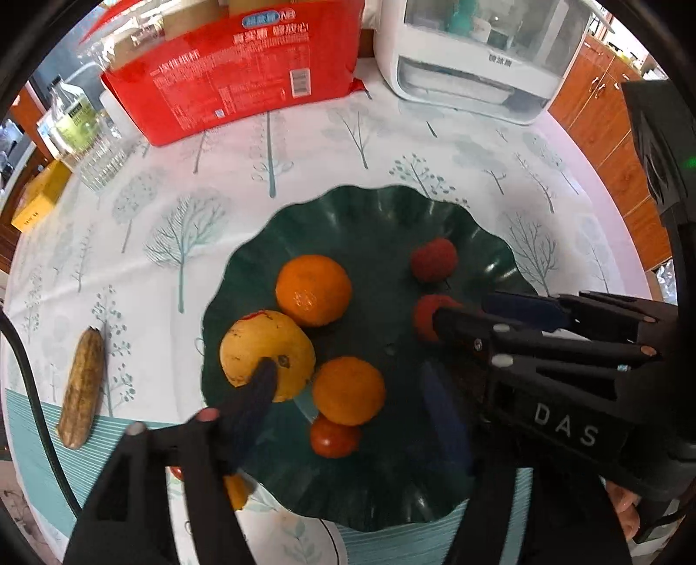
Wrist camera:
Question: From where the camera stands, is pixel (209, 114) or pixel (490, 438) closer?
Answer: Pixel (490, 438)

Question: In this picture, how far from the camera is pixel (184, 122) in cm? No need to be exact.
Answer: 23 cm

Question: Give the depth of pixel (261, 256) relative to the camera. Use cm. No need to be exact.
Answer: 18 cm

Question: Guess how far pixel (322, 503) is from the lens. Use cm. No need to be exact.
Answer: 13 cm

